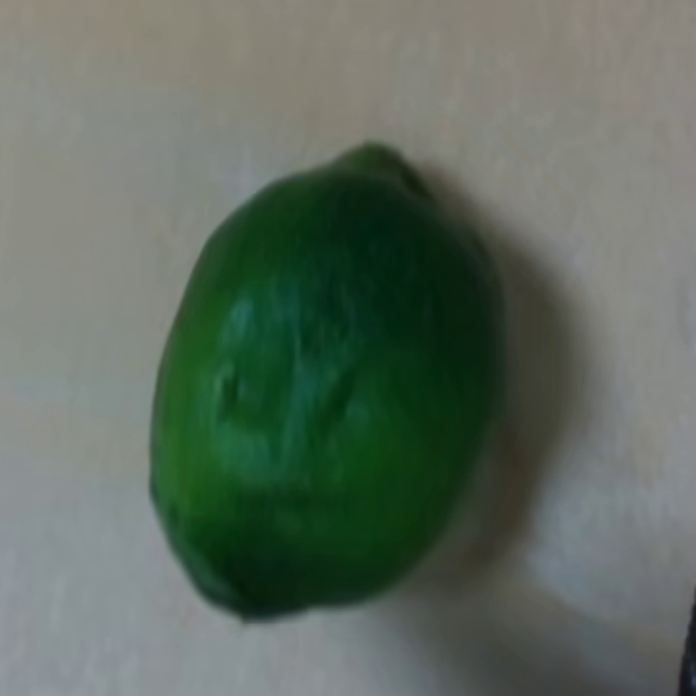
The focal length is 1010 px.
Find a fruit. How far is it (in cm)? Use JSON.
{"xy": [323, 384], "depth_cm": 15.9}
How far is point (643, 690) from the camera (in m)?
0.218
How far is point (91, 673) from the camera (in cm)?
24.4
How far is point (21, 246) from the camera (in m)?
0.224
